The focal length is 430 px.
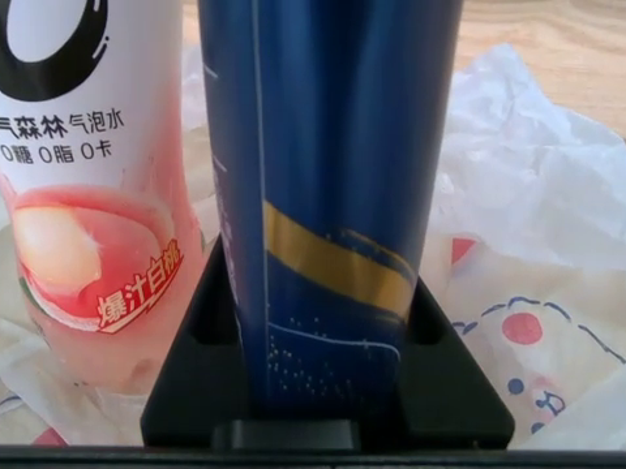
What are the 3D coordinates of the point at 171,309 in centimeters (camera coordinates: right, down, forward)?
(-4.0, 2.1, 11.6)

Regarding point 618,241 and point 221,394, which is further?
point 618,241

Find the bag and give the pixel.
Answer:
(561,196)

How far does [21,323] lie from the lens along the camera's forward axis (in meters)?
0.153

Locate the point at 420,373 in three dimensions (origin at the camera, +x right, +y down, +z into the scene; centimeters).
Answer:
(1.8, 2.4, 7.5)

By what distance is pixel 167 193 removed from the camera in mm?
100

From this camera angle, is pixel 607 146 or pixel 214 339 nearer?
pixel 214 339

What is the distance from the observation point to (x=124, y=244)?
97mm

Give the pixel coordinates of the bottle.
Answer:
[64, 196]

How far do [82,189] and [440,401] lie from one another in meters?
0.079

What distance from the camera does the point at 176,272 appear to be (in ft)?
0.370

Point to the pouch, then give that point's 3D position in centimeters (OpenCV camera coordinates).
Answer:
[331, 170], at (0.2, -0.7, 4.9)

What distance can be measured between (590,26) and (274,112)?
15.05 inches

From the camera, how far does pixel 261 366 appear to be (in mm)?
64

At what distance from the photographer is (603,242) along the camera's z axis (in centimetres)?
12.1

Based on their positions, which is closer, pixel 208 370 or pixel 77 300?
pixel 208 370

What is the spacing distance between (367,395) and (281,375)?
1.4 cm

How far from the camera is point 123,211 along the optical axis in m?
0.092

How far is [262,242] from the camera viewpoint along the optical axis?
0.055m
